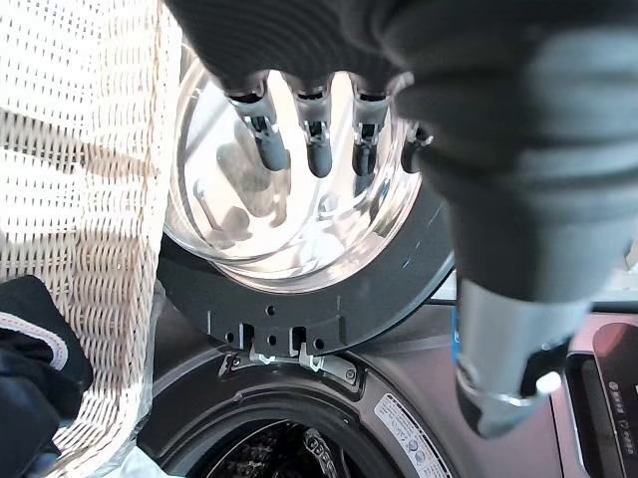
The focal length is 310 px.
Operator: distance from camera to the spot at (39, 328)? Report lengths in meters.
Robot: It's roughly 0.242 m from the lens.
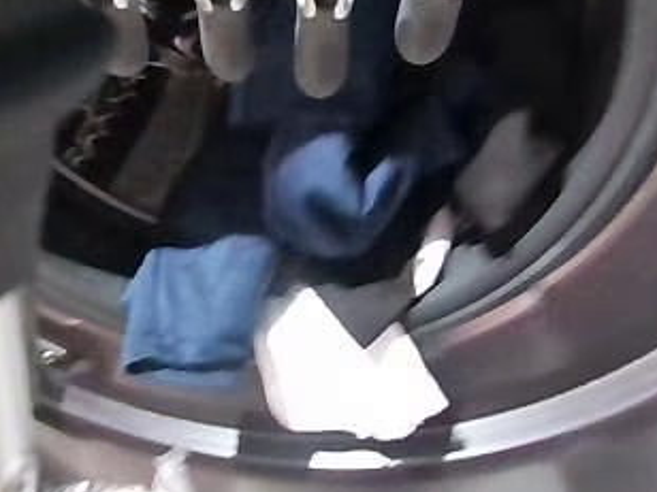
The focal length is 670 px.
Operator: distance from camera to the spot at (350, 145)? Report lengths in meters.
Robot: It's roughly 0.301 m from the lens.
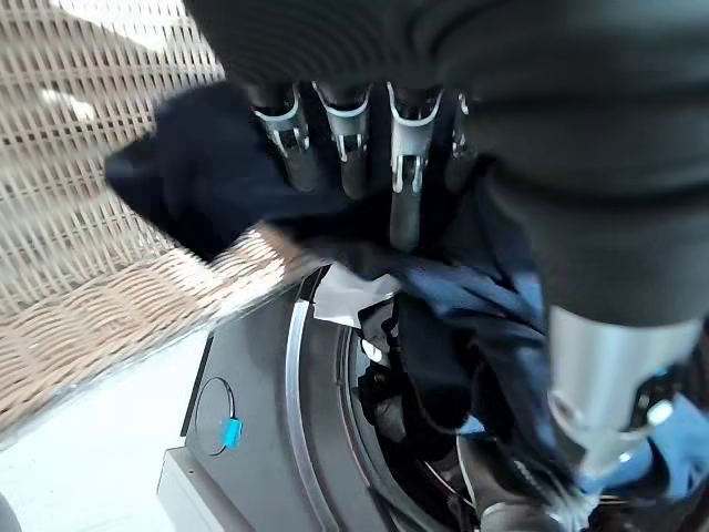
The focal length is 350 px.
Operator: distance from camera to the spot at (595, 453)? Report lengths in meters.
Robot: It's roughly 0.086 m from the lens.
